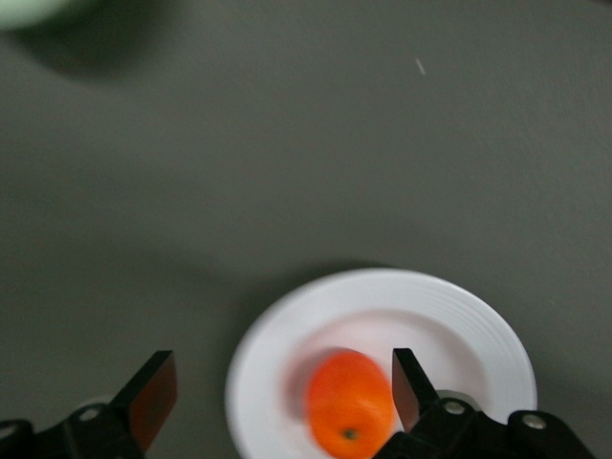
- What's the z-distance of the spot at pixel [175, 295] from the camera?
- 296 millimeters
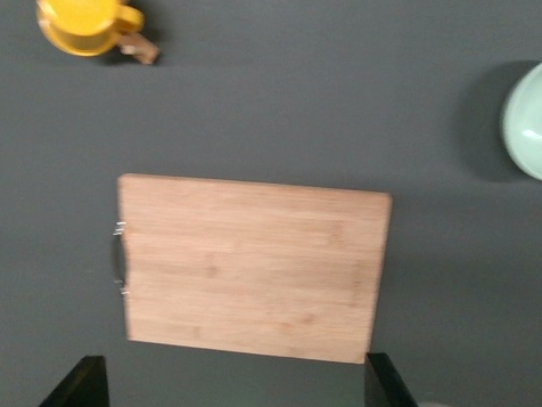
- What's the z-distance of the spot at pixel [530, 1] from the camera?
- 469 millimeters
